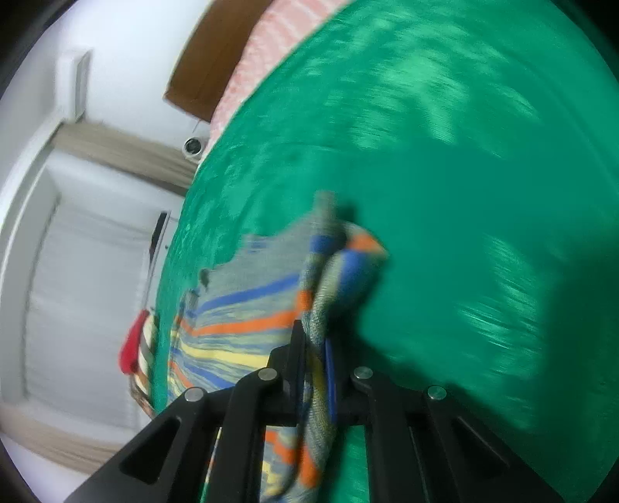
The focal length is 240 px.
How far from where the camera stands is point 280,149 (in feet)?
0.875

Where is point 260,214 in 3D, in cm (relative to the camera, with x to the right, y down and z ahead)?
(-5.6, -5.6, 24.8)

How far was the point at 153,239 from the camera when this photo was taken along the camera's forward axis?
6.988 ft

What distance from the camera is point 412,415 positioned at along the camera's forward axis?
6.1 cm

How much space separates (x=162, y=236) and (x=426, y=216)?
250.5cm

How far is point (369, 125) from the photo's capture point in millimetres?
142

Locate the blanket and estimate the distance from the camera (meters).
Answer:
(445, 174), 0.090 meters

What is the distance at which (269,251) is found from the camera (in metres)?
0.192

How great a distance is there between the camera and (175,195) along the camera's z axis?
2.128 m

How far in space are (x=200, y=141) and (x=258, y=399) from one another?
2.343 meters

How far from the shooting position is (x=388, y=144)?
12.4 cm

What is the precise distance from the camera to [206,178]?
2.393 ft

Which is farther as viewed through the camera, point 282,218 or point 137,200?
point 137,200

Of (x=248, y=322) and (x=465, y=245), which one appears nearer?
(x=465, y=245)

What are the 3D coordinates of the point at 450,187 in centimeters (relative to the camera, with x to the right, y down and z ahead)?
(6.0, -3.4, 8.7)

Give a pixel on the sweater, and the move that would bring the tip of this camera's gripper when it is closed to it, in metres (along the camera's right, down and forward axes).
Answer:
(252, 306), offset (-0.050, -0.004, 0.057)

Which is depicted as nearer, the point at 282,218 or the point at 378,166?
the point at 378,166

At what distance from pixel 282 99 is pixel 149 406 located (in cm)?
103.0

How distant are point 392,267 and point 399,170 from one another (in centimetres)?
5.3
